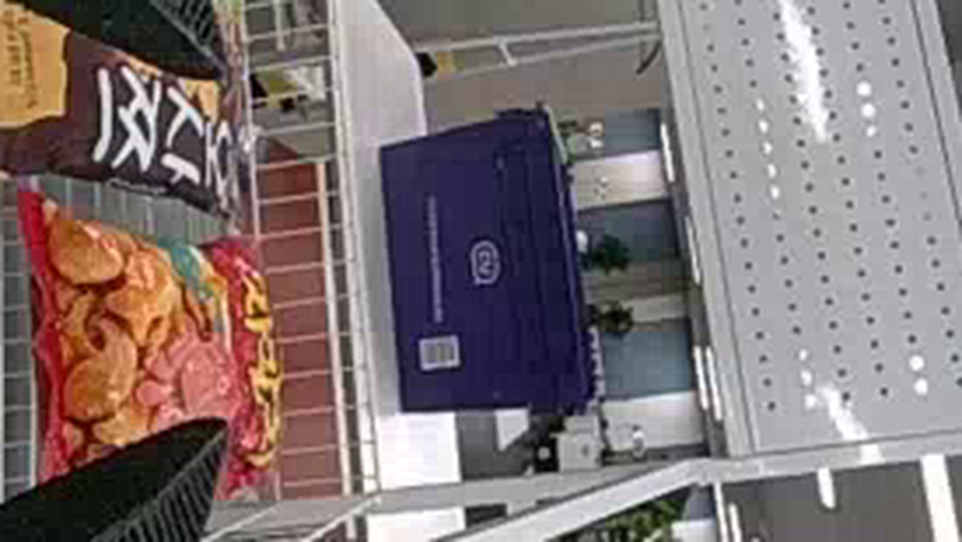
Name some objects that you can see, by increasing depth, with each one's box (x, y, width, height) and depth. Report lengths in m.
- red snack bag: [21, 192, 262, 305], 0.352 m
- dark blue box: [381, 112, 214, 301], 1.327 m

